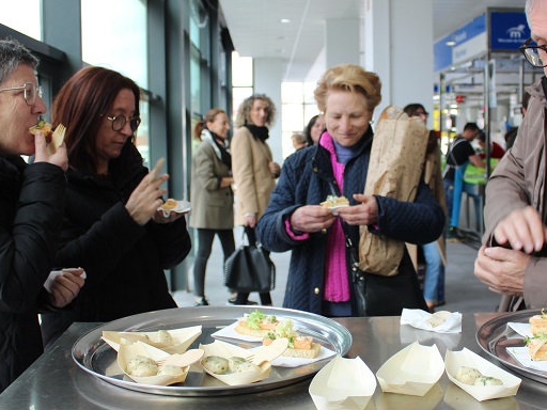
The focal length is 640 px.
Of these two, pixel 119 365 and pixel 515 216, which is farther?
pixel 515 216

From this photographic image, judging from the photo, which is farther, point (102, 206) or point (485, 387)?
point (102, 206)

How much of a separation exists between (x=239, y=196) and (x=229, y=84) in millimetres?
11116

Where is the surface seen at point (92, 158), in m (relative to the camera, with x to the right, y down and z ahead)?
(-0.60, -0.15, 2.15)

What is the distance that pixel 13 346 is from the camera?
1.55m

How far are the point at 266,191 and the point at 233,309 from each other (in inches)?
161

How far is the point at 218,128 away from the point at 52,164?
4.65 metres

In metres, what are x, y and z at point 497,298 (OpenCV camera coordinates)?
(2.01, 0.84, 5.59)

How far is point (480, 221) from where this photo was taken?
8746 mm

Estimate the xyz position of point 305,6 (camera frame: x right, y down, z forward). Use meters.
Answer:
(0.54, -3.36, 10.73)

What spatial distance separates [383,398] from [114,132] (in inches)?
56.3

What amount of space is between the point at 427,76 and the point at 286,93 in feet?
64.2

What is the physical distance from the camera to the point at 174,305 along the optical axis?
7.12 ft

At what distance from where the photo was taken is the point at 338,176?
2454mm

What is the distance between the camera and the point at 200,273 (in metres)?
5.82

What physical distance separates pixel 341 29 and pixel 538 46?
34.5 ft

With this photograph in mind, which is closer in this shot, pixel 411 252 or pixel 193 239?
pixel 411 252

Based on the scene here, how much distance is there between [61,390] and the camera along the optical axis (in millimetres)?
1103

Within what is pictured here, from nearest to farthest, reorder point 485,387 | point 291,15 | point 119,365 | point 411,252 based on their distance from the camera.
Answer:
point 485,387 → point 119,365 → point 411,252 → point 291,15

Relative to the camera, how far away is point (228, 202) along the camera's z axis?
6043 mm

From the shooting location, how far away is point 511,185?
178 centimetres

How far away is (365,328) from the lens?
4.72ft

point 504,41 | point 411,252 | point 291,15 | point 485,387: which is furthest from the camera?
point 291,15
